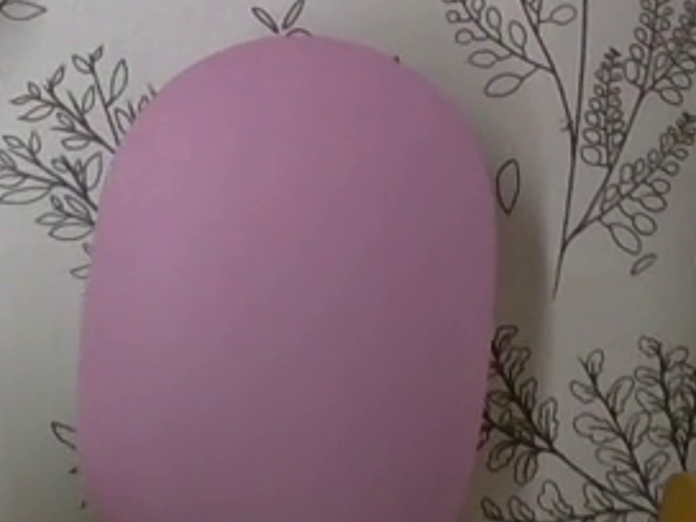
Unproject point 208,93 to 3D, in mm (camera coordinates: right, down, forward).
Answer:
(-14, -17, 99)

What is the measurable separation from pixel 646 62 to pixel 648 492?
5.5 centimetres

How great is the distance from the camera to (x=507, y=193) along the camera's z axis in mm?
125

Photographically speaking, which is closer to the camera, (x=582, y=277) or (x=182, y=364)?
(x=182, y=364)

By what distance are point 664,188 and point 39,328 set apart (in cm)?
7.9

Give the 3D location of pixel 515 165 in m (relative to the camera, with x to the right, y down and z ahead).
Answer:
(0.021, -0.012, 0.125)

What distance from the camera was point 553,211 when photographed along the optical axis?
126 mm

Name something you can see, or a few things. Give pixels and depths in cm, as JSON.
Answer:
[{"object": "pink oval case", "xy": [285, 333], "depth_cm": 9.9}]

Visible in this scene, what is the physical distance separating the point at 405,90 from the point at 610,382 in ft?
0.168

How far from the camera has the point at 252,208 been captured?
97 millimetres

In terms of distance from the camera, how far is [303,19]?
0.389 ft

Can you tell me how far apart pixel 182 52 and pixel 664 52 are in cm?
6.0

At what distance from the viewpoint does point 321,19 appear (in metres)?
0.119

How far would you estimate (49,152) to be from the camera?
0.116 meters

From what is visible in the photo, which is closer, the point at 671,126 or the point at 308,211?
the point at 308,211

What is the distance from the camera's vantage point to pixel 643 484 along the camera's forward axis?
132 mm

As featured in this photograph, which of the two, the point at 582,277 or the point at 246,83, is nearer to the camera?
the point at 246,83

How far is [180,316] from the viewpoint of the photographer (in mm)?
98
